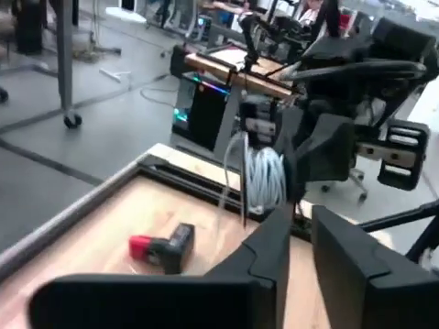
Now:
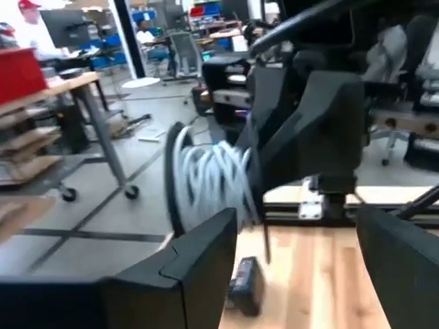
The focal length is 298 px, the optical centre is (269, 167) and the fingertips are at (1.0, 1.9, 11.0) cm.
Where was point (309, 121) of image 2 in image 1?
[317, 144]
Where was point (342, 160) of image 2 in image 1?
[334, 173]
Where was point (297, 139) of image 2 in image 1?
[309, 154]
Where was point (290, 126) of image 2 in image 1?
[306, 145]
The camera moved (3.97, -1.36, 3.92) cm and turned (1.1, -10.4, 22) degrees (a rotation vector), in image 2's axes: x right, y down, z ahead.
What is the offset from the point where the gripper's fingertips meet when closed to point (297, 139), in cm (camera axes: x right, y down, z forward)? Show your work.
Match in image 1: (309, 154)
Lens distortion: small
With the camera's turn undone = (309, 154) rotated by (-1.1, 10.4, -22) degrees = (357, 134)
Parallax in x = 357 - 297 = 60 px
Pixels from centre = 357 - 269 = 88 px
Depth = (focal length · move right - pixels from centre · move ahead) / parallax = (298 · 3.97 - 88 · 3.92) / 60 = (1183.06 - 344.96) / 60 = 838.1 / 60 = 14.0 cm
Right of the camera = (x - centre x) · depth / focal length = (297 - 269) · 14.0 / 298 = 1.3 cm
Down from the camera = (y - centre y) · depth / focal length = (139 - 167) · 14.0 / 298 = -1.3 cm
From the fingertips = (right, down, depth) - fingertips = (1.3, -1.3, 14.0) - (1.0, 1.9, 11.0) = (0.3, -3.2, 3.0) cm
Would closing now pinch that exact spot? no
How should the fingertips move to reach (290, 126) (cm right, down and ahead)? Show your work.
Match in image 1: (306, 145)
Lens distortion: small
With the camera's turn undone = (306, 145) rotated by (-1.1, 10.4, -22) degrees = (351, 127)
Parallax in x = 351 - 290 = 61 px
Pixels from centre = 351 - 269 = 82 px
Depth = (focal length · move right - pixels from centre · move ahead) / parallax = (298 · 3.97 - 82 · 3.92) / 61 = (1183.06 - 321.44) / 61 = 861.62 / 61 = 14.1 cm
Right of the camera = (x - centre x) · depth / focal length = (290 - 269) · 14.1 / 298 = 1.0 cm
Down from the camera = (y - centre y) · depth / focal length = (126 - 167) · 14.1 / 298 = -1.9 cm
From the fingertips = (right, down, depth) - fingertips = (1.0, -1.9, 14.1) - (1.0, 1.9, 11.0) = (0.0, -3.8, 3.1) cm
Would closing now pinch that exact spot? no
